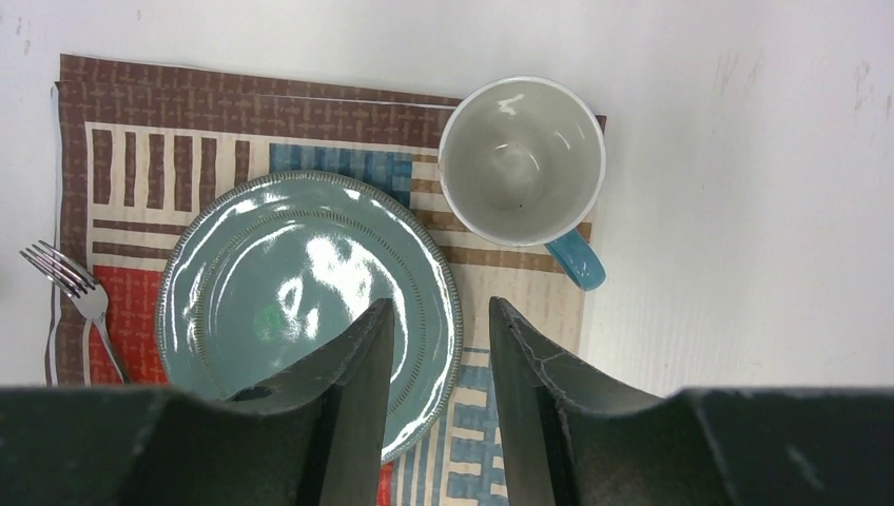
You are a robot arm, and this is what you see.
<question>Would lifting the plate at 306,245 straight up in the picture leave it on the left side of the image?</question>
<answer>yes</answer>
<question>Relative to the blue handle, is a leftward gripper move in the camera view a move away from or toward it?</question>
<answer>away from</answer>
